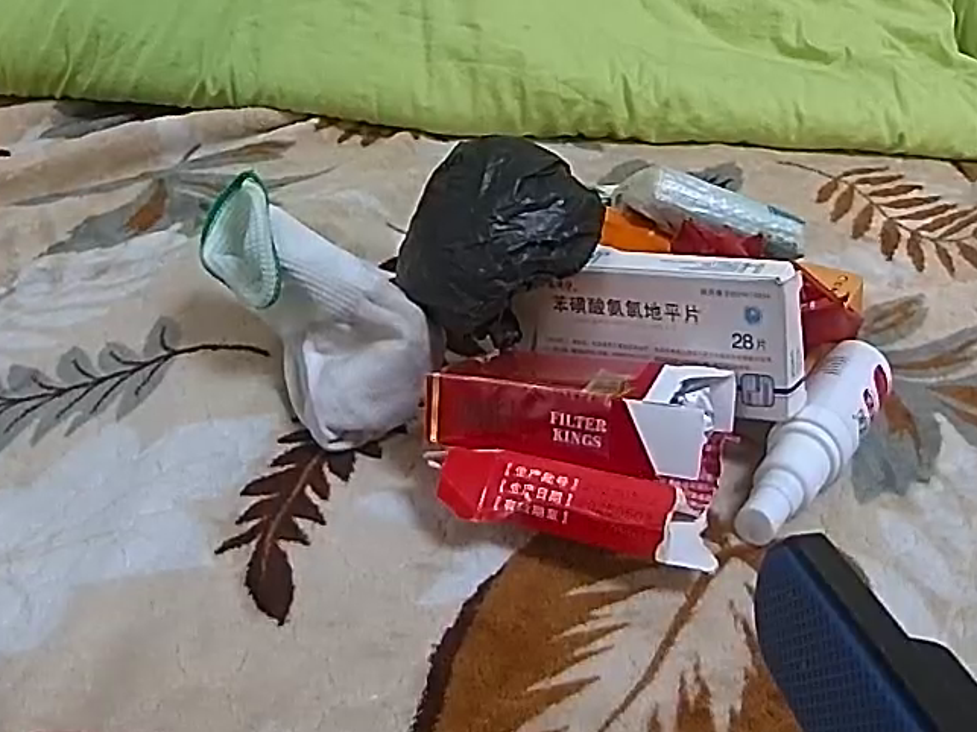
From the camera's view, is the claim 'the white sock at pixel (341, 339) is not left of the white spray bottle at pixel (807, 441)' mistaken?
yes

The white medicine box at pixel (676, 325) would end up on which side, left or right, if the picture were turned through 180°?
left

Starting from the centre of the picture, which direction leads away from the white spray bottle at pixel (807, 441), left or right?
left

